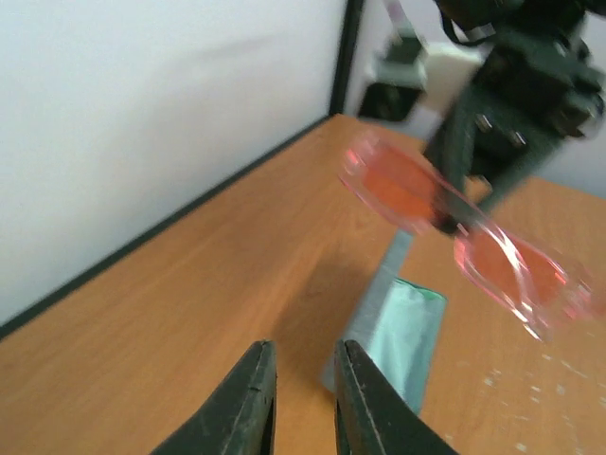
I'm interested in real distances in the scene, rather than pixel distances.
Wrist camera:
Measured point to point, the point at 339,72 and the point at 201,134 are 43 cm apart.
distance from the point at 454,232 to the point at 178,391 is roughly 25 cm
The distance from the camera to the point at 339,72 is 79 cm.
In this image, the depth of the point at 178,391 is roughly 30 cm.
Along the camera's viewing axis, the point at 21,200 is 31 cm out.
The nearer to the camera, of the point at 21,305 and the point at 201,134, is the point at 21,305.
Of the point at 208,201 and the point at 454,232, the lower depth value goes to the point at 454,232.
